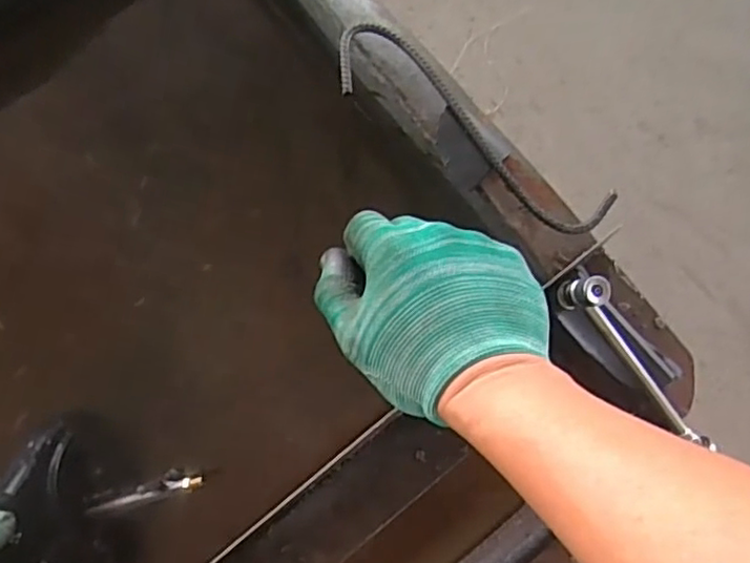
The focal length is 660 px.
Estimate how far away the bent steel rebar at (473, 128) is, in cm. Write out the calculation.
Opposite edges: (339, 44), (602, 219)
True size ≈ 20.5 cm
Apparent size = √((602 − 339)² + (219 − 44)²) = 316 px
Distance from the camera = focal length × true size / apparent size = 660 × 20.5 / 316 = 42.8 cm
